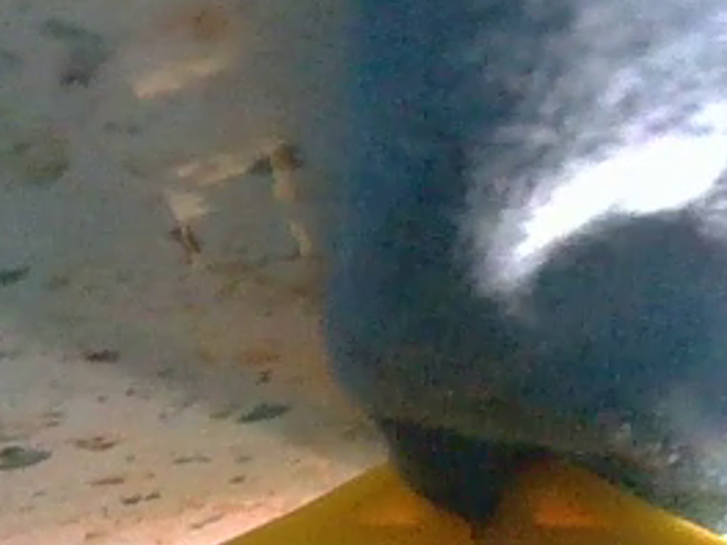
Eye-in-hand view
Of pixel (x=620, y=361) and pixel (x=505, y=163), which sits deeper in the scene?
pixel (x=620, y=361)
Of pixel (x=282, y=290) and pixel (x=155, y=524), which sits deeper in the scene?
pixel (x=155, y=524)
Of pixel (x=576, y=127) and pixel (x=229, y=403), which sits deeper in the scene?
pixel (x=229, y=403)
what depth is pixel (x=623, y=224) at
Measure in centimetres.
6.3
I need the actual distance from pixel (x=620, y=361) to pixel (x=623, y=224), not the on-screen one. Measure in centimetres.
1.7
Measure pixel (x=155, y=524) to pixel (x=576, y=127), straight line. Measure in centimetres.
5.9
